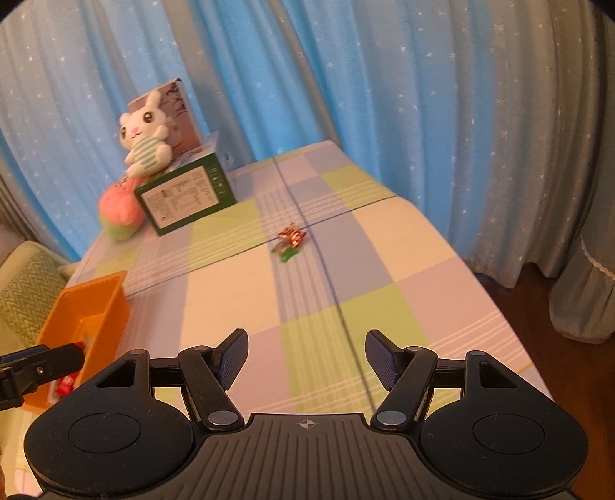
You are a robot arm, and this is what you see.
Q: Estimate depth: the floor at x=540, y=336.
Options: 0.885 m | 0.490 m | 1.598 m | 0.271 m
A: 0.885 m
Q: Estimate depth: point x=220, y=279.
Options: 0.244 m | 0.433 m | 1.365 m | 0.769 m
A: 0.433 m
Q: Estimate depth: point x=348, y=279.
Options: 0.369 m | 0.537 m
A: 0.369 m
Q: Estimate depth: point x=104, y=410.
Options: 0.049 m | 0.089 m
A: 0.049 m
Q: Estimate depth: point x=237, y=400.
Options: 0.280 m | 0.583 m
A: 0.280 m
